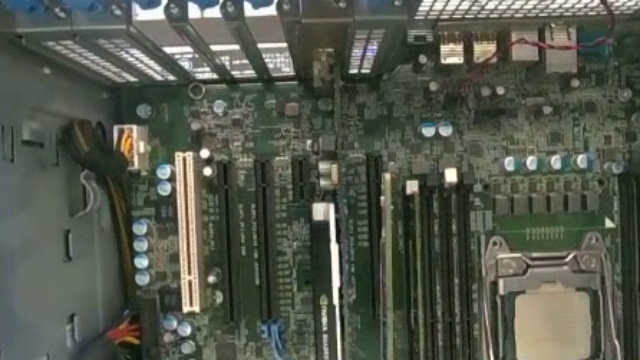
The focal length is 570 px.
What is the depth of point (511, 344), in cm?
32.0
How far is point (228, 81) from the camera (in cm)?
31.3
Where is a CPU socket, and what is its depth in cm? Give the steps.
Position in the image: (550, 342)
Edges: (483, 326), (615, 320)
Size in the image = sqrt((615 - 483)**2 + (326 - 320)**2) = 132 px
Actual size ~ 7.6 cm
Depth = focal length * actual size / size in the image = 570 * 7.6 / 132 = 32.8 cm
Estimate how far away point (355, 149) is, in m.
0.318
